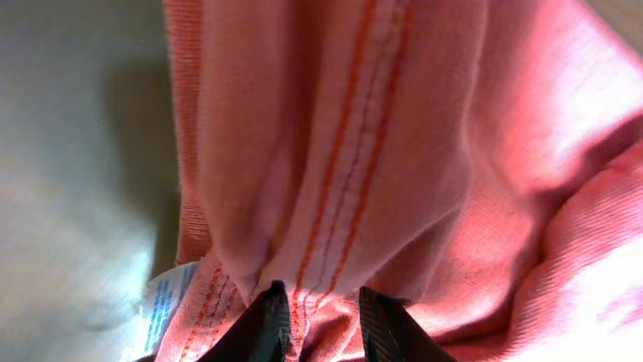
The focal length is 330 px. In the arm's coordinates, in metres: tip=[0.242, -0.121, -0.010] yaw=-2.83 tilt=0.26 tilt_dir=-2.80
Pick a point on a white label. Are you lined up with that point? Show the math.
White label: at (166, 303)
Spot straight below the gripper: (320, 297)
Gap right in the picture ≈ -0.042 m
Gap up in the picture ≈ 0.002 m
Picture right, in the arm's axes = (cos(yaw), sin(yaw)) = (cos(-2.83), sin(-2.83)) = (-0.952, -0.307)
Picture up, in the arm's axes = (-sin(yaw), cos(yaw)) = (0.307, -0.952)
Move = gap right × picture right + gap up × picture up = -0.042 × (-0.952, -0.307) + 0.002 × (0.307, -0.952) = (0.041, 0.011) m
New position = tip + move = (0.242, -0.121) + (0.041, 0.011) = (0.283, -0.110) m
Distance to move = √(0.041² + 0.011²) = 0.042 m
Lined up (within 0.02 m)? 0.042 ≥ 0.02, so no
